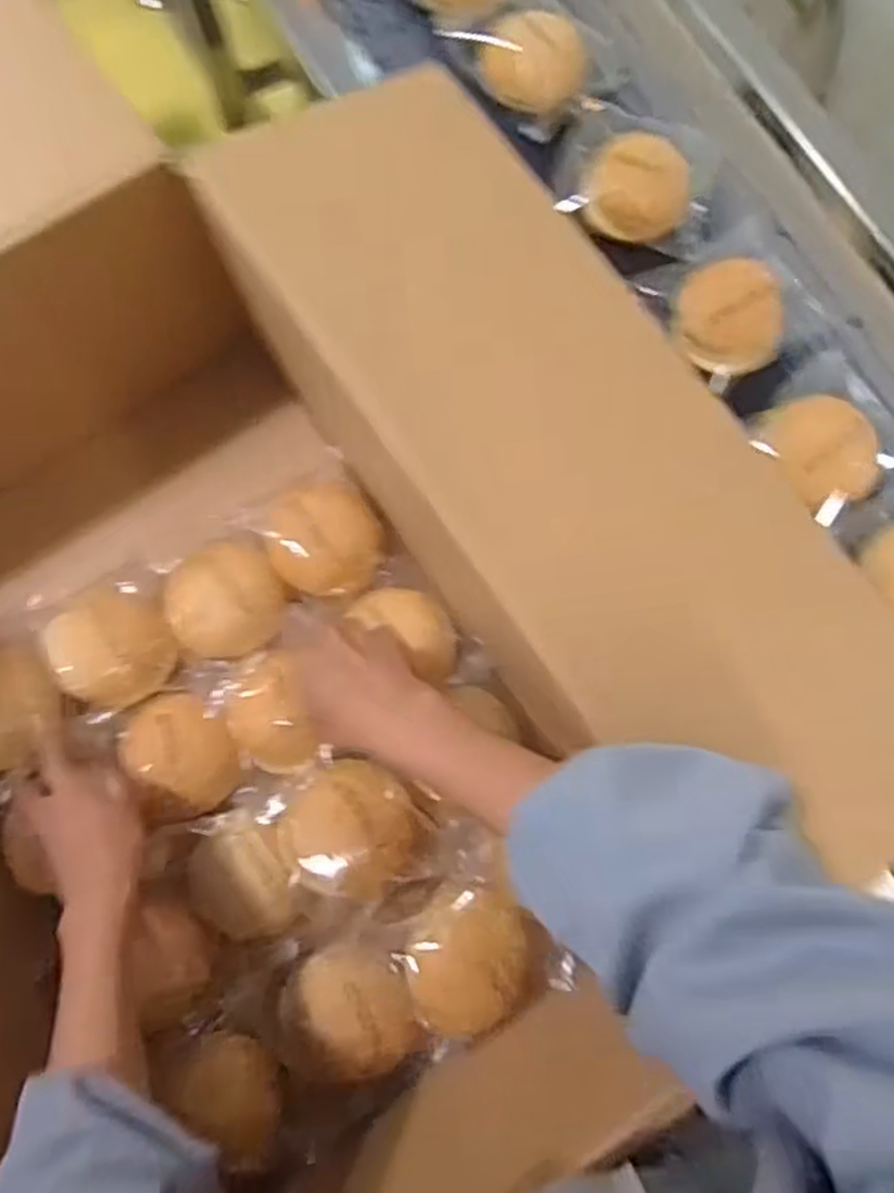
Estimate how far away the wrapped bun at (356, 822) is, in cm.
57.5
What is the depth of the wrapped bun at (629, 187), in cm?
70.7
